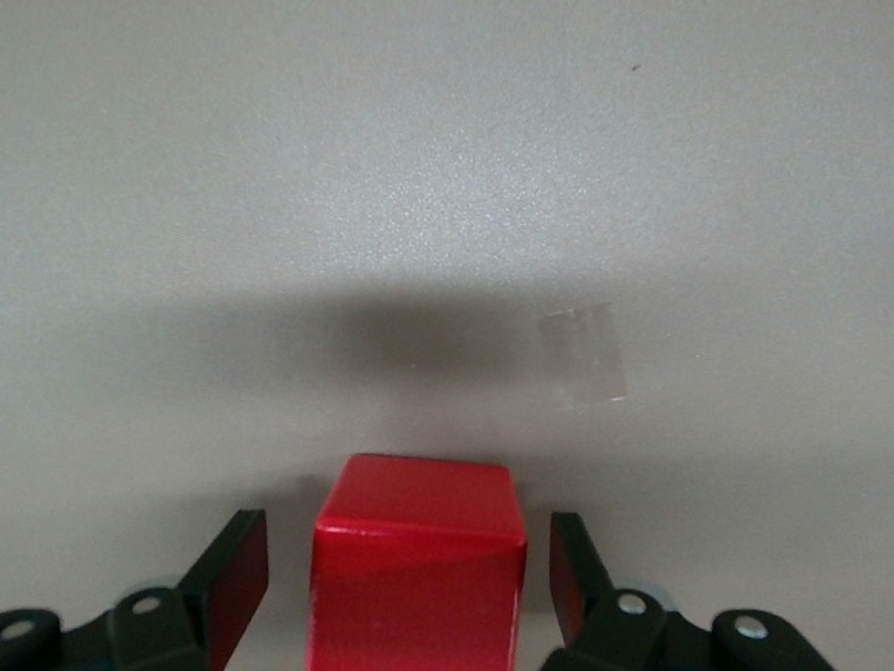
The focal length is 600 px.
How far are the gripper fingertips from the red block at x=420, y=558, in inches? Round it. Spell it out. One inch
